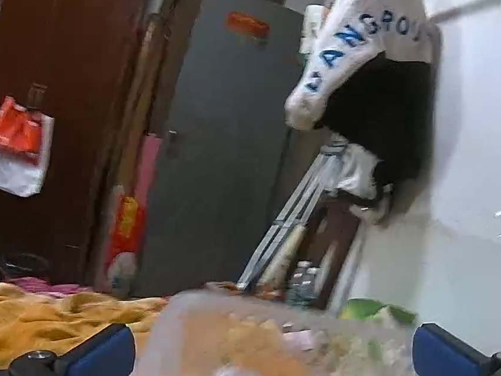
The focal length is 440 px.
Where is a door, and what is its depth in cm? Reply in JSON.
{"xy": [214, 140], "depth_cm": 258.8}
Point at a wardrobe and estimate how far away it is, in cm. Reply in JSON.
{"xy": [36, 74], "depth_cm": 194.0}
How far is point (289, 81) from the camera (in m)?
2.653
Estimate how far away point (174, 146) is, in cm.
252.3
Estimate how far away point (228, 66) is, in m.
2.515
